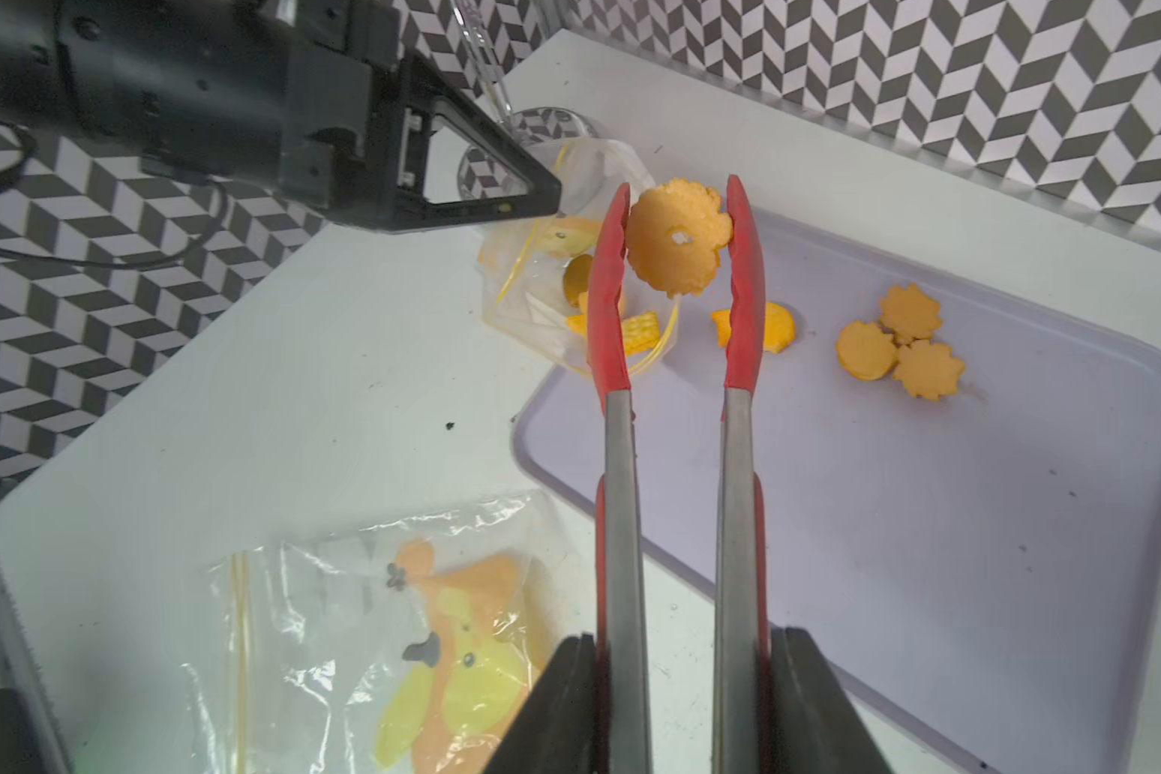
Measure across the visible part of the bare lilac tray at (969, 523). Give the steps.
Actual size ≈ 27.4 cm
Edge pixels: (897, 722), (981, 286)
Size in the image = √((981 - 897)² + (722 - 286)²) = 444 px
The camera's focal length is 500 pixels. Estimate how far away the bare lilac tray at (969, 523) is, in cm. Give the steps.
Distance from the camera = focal length × actual size / size in the image = 500 × 27.4 / 444 = 30.9 cm
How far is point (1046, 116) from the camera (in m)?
0.369
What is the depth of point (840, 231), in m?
0.414
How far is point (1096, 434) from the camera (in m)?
0.311
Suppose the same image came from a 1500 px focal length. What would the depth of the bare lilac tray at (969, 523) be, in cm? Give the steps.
Distance from the camera = focal length × actual size / size in the image = 1500 × 27.4 / 444 = 92.6 cm
